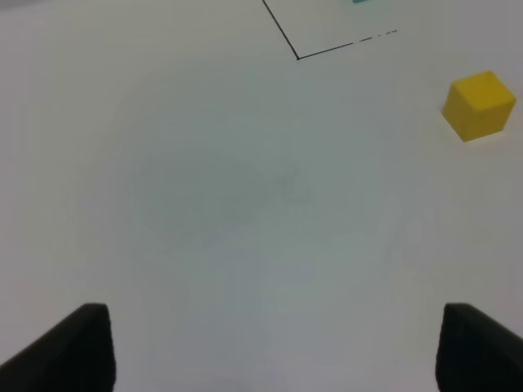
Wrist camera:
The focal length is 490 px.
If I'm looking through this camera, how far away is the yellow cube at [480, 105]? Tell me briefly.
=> The depth is 414 mm.
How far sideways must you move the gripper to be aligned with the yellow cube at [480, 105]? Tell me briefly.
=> My estimate is 176 mm to the right.
